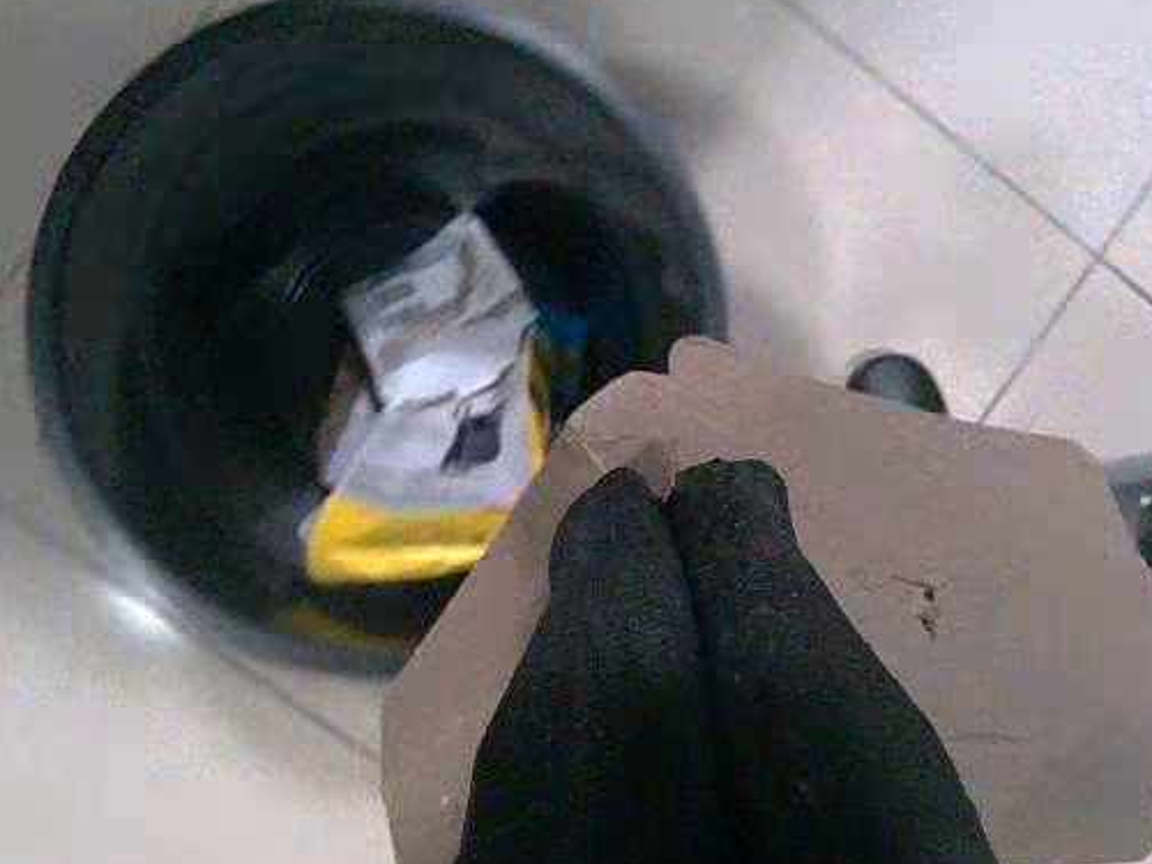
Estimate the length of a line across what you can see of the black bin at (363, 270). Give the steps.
Physical span ≈ 24.5 cm
Endpoints: (105, 535), (574, 56)
Apparent span = √((574 − 105)² + (535 − 56)²) = 670 px
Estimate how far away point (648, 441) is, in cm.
11.5
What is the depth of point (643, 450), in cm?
11.4
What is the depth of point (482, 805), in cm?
6.0
